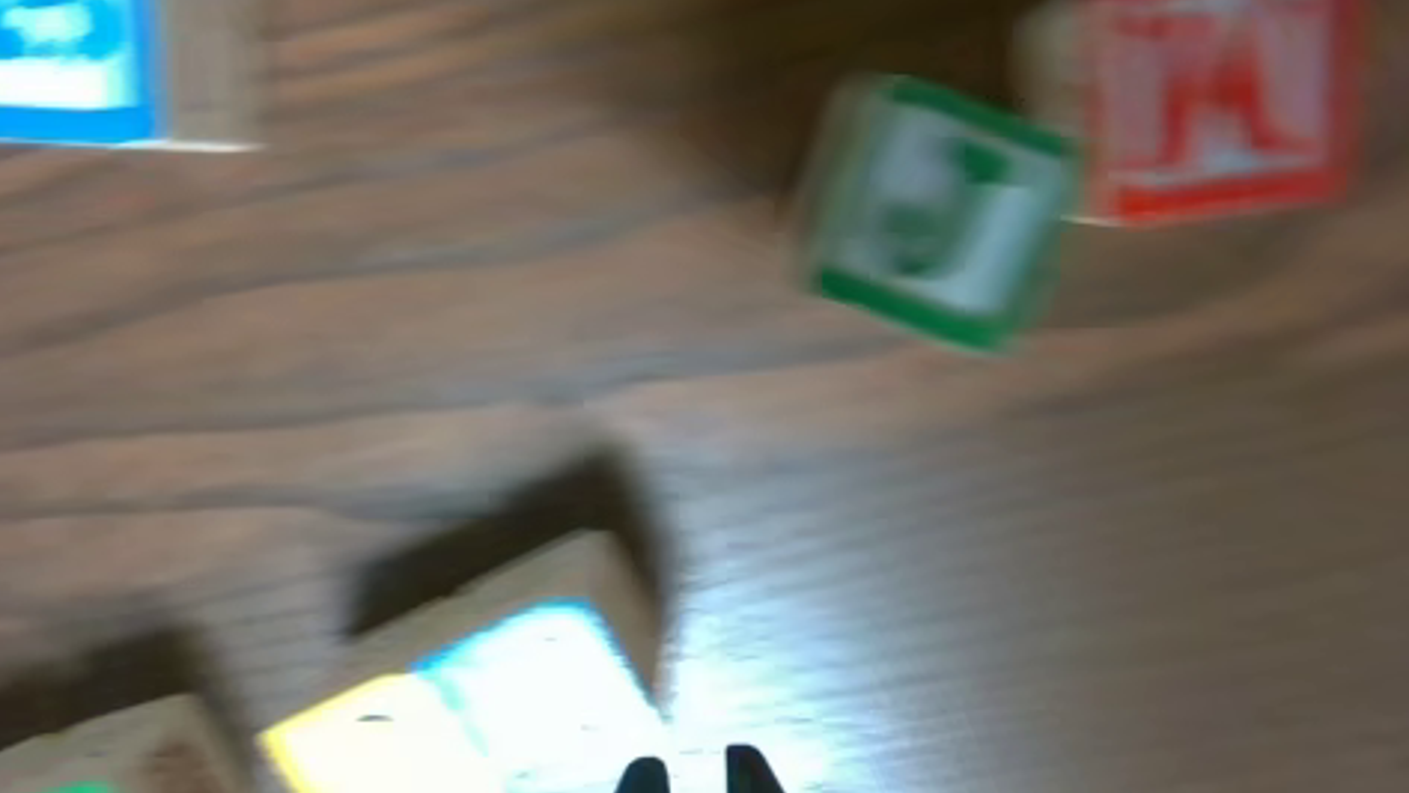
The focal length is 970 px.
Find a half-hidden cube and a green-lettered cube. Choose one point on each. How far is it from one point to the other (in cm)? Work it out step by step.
Half-hidden cube: pixel (87, 37), depth ≈ 13.0 cm
Green-lettered cube: pixel (939, 195), depth ≈ 12.8 cm
Gap in the image plane ≈ 11.7 cm
Depth gap = 13.0 − 12.8 = 0.2 cm
Straight-line distance = √(gap in the image plane² + depth gap²) = √(11.7² + 0.2²) = 11.7 cm
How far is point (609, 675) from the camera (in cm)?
15.3
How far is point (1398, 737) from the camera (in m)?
0.18
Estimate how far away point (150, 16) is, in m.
0.13
